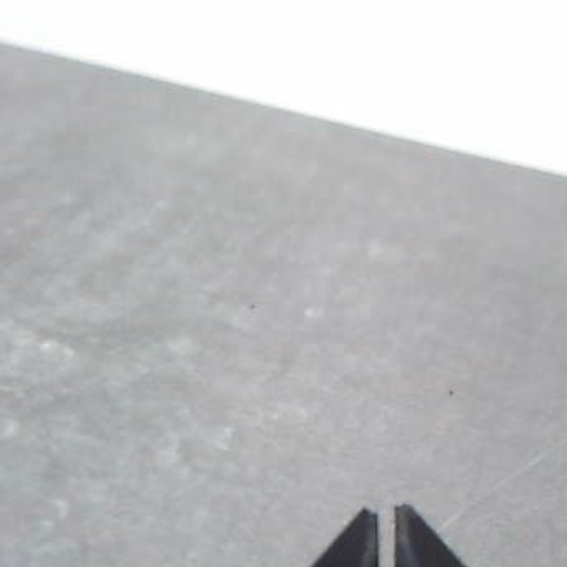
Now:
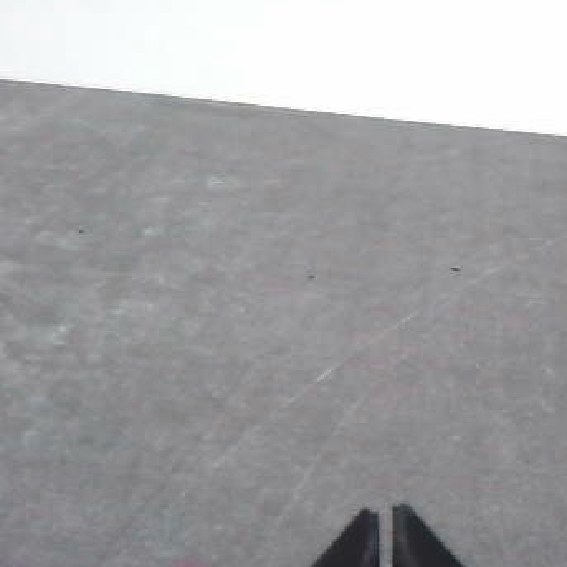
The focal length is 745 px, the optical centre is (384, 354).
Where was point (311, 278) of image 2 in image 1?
[451, 394]
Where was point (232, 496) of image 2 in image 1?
out of view
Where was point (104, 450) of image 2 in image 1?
out of view
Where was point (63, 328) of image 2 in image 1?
[228, 429]
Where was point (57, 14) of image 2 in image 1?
[252, 34]
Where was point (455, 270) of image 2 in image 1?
out of view
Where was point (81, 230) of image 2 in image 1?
[252, 304]
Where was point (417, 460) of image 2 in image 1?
out of view
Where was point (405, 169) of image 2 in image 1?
[563, 249]
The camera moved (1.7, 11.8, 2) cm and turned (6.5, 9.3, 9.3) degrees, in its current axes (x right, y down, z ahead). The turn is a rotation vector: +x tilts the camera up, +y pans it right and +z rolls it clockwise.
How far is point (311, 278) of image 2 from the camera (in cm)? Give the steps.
Match in image 1: (451, 394)
Lens distortion: small
With the camera's turn undone = (451, 394) rotated by (-6.5, -9.3, -9.3) degrees = (343, 478)
Parallax in y = 478 − 278 = 200 px
Pixels from centre = 478 − 354 = 124 px
Depth = (focal length × move down − pixels from centre × move ahead) ÷ parallax = (745 × 11.8 − 124 × 2) ÷ 200 = (8791 − 248) ÷ 200 = 8543 ÷ 200 = 42.7 cm
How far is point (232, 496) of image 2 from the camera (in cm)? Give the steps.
Match in image 1: out of view, so can't triangulate
Depth by eye ≈ 28.2 cm
